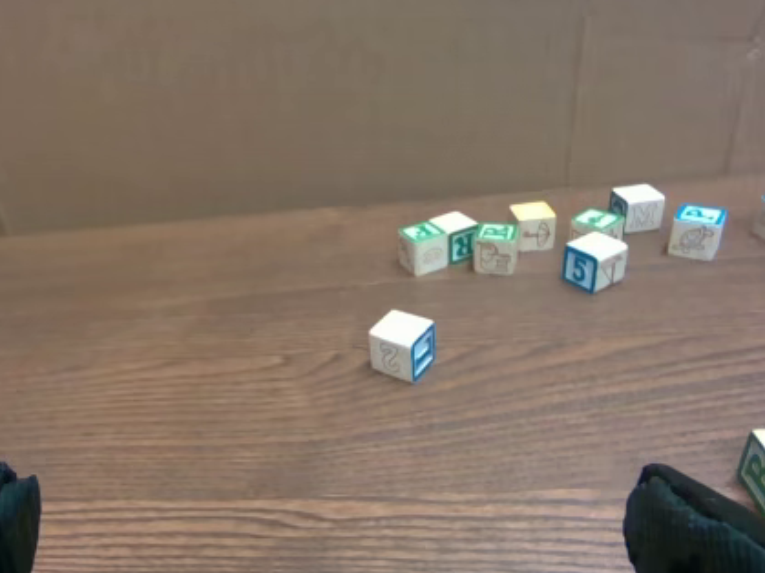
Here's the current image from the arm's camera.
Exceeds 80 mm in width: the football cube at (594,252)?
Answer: No.
